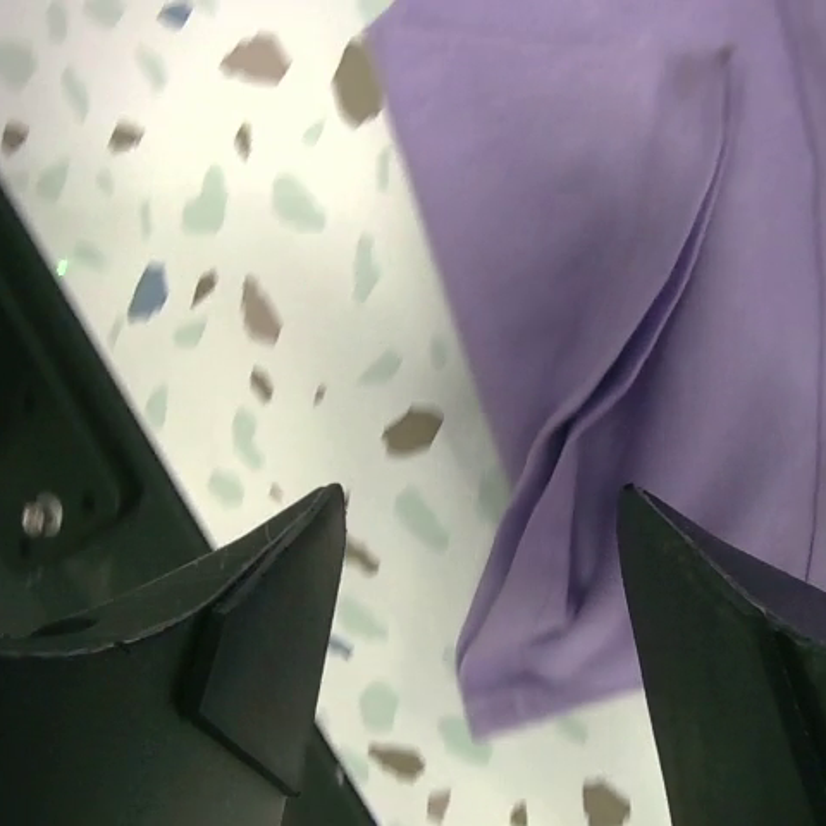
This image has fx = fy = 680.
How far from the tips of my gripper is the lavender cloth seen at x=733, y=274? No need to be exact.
8 centimetres away.
